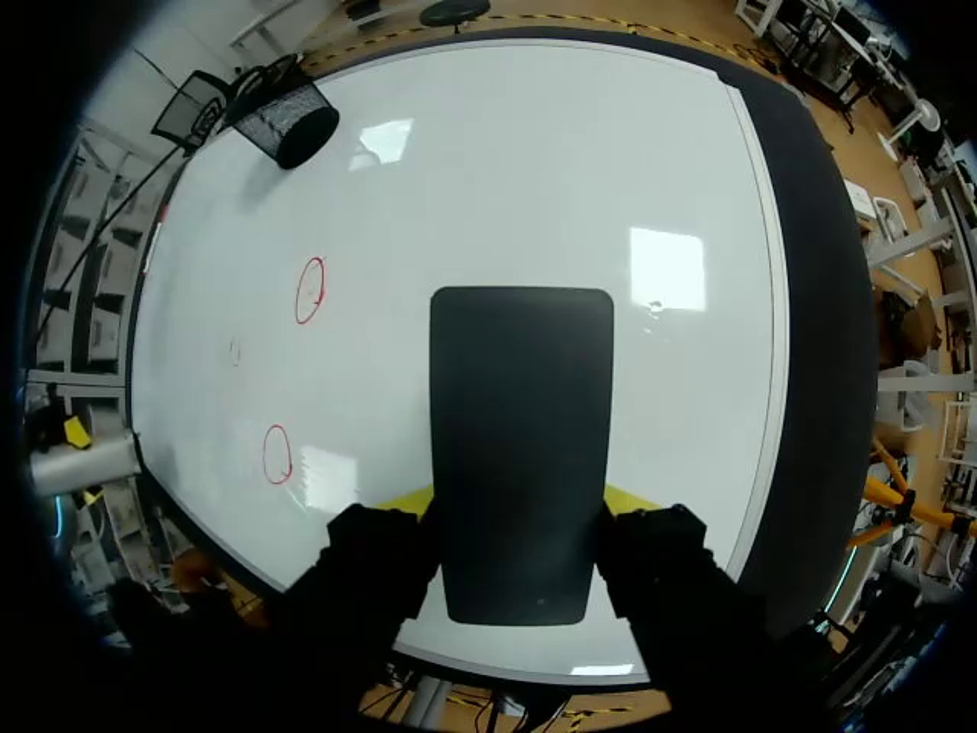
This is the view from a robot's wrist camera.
| the whiteboard at (504, 200) depth | 18.9 cm |
| the eraser at (519, 443) span across | 4.8 cm |
| the eraser at (519, 443) depth estimate | 8.3 cm |
